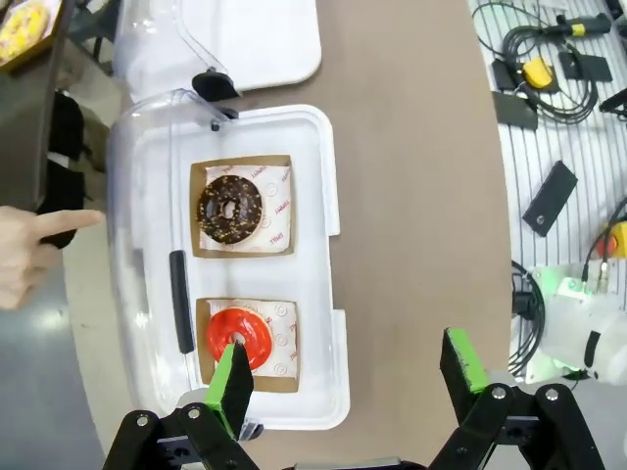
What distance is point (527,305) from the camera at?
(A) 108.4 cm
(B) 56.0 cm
(B) 56.0 cm
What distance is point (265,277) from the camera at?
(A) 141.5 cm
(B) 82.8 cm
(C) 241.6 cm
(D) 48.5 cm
(D) 48.5 cm
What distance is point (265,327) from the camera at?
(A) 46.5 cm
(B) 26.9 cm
(A) 46.5 cm
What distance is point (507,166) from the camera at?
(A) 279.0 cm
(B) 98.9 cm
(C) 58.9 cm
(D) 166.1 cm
(C) 58.9 cm
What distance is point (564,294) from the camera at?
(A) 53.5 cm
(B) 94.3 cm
(A) 53.5 cm
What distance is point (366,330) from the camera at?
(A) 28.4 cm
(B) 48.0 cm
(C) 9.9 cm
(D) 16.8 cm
(B) 48.0 cm
